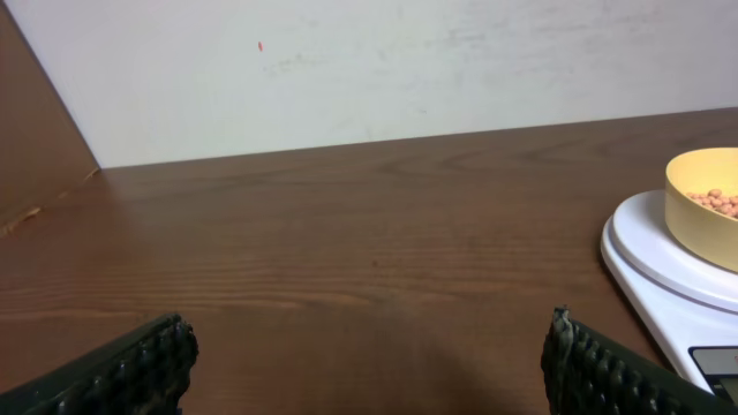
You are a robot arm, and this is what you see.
Input: From the fingertips, how far forward (along the gripper axis) is the scale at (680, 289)?
Output: around 5.2 inches
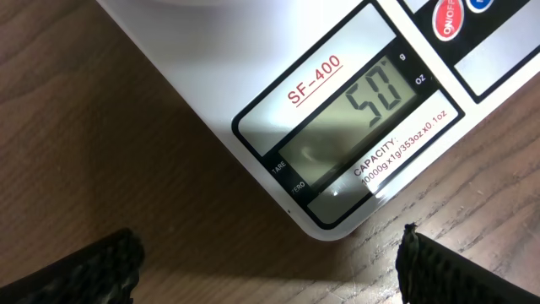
Input: From the fingertips, how far forward (along the gripper axis) is the scale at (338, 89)?
Output: around 1.1 inches
